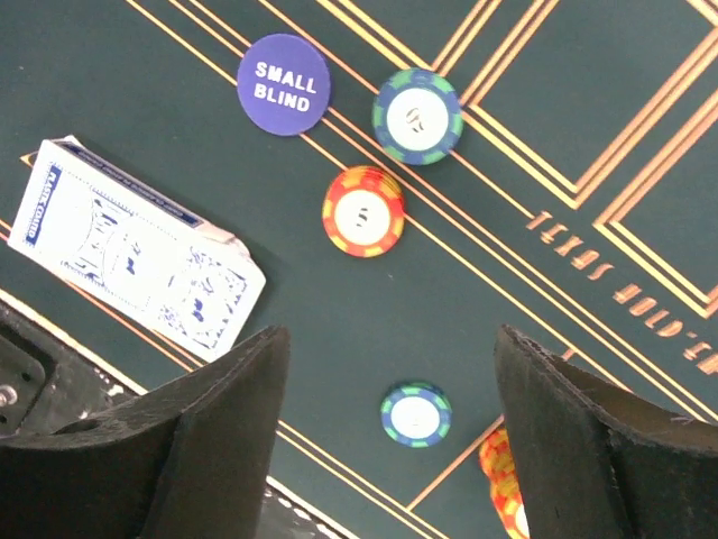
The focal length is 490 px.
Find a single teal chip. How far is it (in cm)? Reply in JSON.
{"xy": [416, 414], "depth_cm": 28.2}
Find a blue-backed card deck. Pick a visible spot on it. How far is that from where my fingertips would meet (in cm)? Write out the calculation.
Where the fingertips would meet: at (386, 362), depth ≈ 14.8 cm
Blue-backed card deck: at (138, 247), depth ≈ 25.6 cm
Forward = object depth - fingertip depth = 25.6 - 14.8 = 10.8 cm
Right of the fingertips ≈ -13.3 cm
Down from the fingertips ≈ -4.1 cm
Straight-line distance = sqrt(forward^2 + right^2 + down^2) = sqrt(10.8^2 + (-13.3)^2 + (-4.1)^2) = 17.6 cm
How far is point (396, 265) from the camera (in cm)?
26.4
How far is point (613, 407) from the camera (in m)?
0.09
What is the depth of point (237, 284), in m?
0.26
